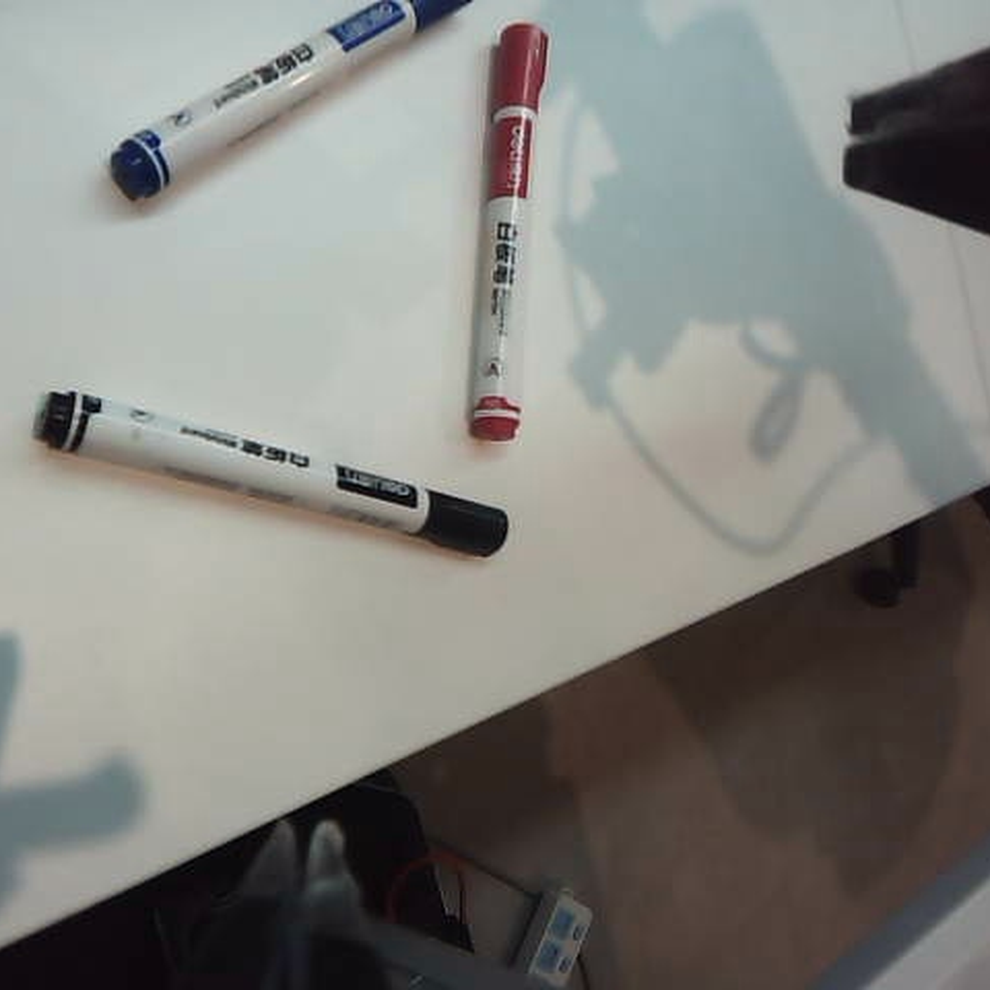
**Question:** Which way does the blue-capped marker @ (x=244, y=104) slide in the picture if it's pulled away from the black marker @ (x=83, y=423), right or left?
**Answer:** Right.

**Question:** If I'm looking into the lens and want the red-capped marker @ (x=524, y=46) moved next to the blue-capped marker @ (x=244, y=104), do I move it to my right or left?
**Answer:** Right.

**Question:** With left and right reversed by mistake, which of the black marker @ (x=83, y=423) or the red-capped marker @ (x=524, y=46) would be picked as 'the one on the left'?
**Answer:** The red-capped marker.

